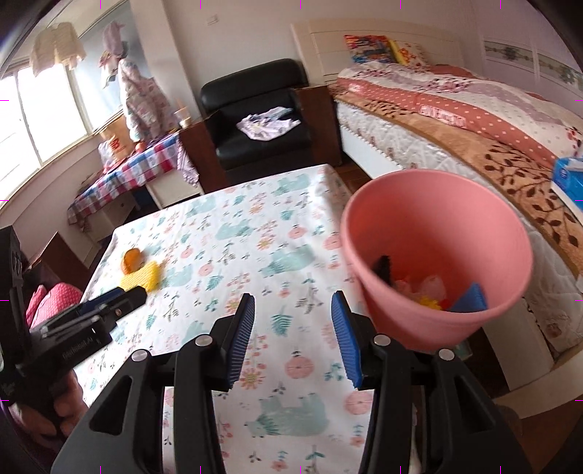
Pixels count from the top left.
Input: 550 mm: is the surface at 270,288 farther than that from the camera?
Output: nope
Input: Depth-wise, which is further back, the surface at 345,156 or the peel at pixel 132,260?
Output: the surface at 345,156
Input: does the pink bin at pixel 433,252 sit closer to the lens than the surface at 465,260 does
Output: nope
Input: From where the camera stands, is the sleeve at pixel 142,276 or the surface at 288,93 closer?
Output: the sleeve at pixel 142,276
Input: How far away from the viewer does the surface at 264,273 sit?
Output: ~253 mm
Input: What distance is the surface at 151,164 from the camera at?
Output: ~1186 mm
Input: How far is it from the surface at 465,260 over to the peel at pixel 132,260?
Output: ~558 mm
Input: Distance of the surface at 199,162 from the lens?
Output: ~1228 mm
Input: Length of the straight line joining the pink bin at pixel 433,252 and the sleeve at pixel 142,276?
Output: ~466 mm
